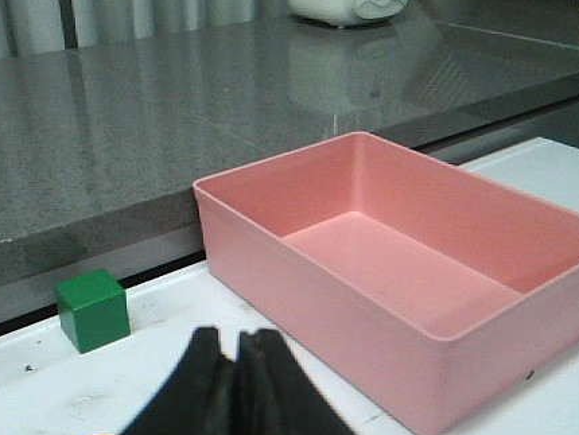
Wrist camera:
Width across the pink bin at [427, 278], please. 34.2 cm
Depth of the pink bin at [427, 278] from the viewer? 67.7 cm
